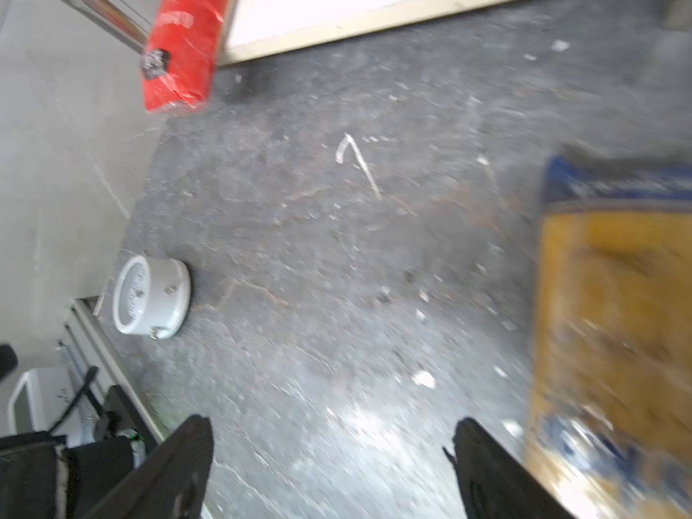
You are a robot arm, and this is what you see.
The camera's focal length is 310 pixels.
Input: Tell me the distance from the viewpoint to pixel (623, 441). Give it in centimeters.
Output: 13.8
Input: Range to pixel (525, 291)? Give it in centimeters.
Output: 18.9
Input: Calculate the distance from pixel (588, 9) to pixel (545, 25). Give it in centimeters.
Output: 2.2
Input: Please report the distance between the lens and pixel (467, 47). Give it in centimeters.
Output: 23.1
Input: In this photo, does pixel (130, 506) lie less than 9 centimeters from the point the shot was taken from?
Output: Yep
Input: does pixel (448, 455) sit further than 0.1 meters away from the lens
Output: Yep
